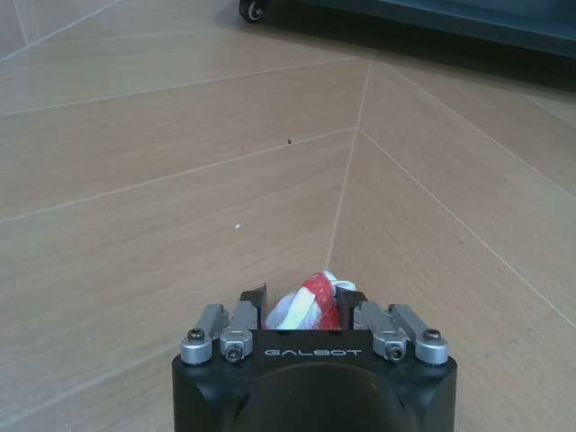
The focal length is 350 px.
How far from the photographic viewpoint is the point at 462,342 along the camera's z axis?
229mm

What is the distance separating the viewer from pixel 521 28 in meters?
0.423

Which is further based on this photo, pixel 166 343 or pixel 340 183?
pixel 340 183

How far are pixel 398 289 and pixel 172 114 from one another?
265 millimetres

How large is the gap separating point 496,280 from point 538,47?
346mm

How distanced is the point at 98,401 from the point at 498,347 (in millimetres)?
243

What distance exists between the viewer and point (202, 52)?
0.441 metres

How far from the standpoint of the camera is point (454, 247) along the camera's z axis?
282mm

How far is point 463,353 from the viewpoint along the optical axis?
22.4cm

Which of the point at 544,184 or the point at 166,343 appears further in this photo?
the point at 544,184

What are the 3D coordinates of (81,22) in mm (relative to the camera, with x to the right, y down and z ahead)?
(-264, -257, 458)

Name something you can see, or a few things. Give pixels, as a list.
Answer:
- scrap (310, 305)

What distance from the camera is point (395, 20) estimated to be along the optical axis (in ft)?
1.470

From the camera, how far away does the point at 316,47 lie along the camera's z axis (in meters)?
0.487

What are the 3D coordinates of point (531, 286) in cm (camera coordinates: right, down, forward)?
(18.8, 5.1, 26.6)

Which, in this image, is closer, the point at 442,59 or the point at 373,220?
the point at 373,220

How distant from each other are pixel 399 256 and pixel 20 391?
249 millimetres

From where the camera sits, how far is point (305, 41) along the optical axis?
493 millimetres
